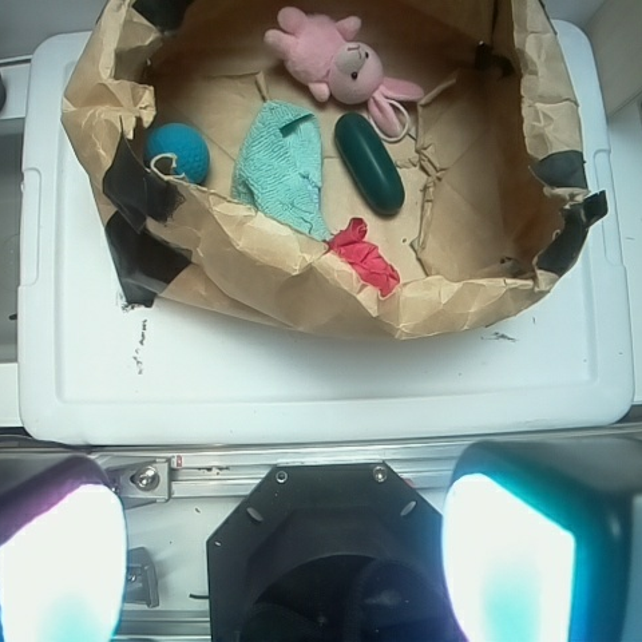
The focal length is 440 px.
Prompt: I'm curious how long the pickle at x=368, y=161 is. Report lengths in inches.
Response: 2.9 in.

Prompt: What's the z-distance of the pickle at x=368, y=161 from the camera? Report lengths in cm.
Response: 28.3 cm.

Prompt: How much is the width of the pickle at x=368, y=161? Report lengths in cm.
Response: 2.7 cm.

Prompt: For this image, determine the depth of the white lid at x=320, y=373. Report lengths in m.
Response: 0.289 m.

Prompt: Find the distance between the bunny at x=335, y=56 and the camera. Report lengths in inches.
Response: 10.8 in.

